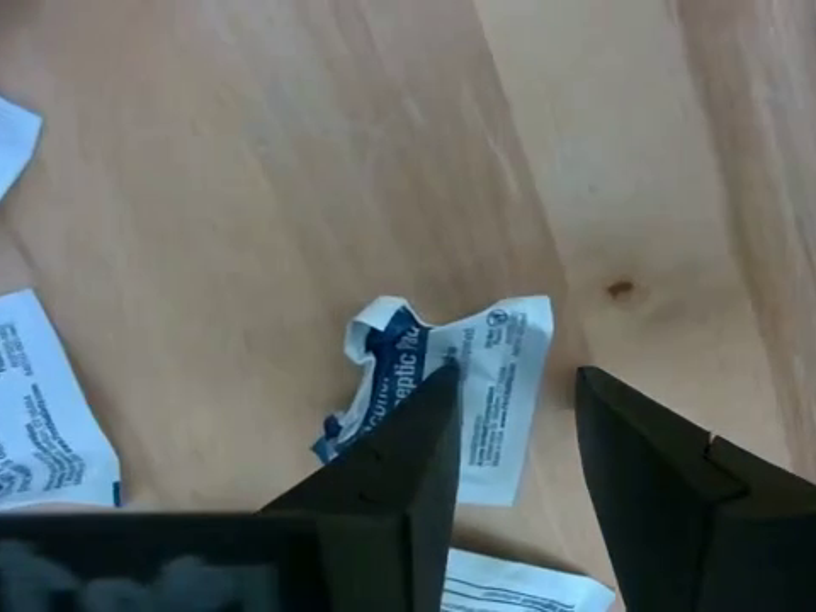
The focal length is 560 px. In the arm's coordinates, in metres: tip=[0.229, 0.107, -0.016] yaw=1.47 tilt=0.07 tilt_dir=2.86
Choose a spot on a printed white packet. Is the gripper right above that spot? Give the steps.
Printed white packet: at (497, 340)
Spot straight below the gripper: (530, 393)
Gap right in the image: about -0.006 m
Gap up in the image: about 0.011 m
Image right, in the arm's axes = (cos(yaw), sin(yaw)) = (cos(1.47), sin(1.47)) = (0.101, 0.995)
Image up, in the arm's axes = (-sin(yaw), cos(yaw)) = (-0.995, 0.101)
Move = gap right * image right + gap up * image up = -0.006 * (0.101, 0.995) + 0.011 * (-0.995, 0.101) = (-0.012, -0.005) m
New position = tip + move = (0.229, 0.107) + (-0.012, -0.005) = (0.217, 0.102) m
Length of the move = sqrt((-0.012)^2 + (-0.005)^2) = 0.013 m
Lined up (within 0.02 m)? 0.013 < 0.02, so yes
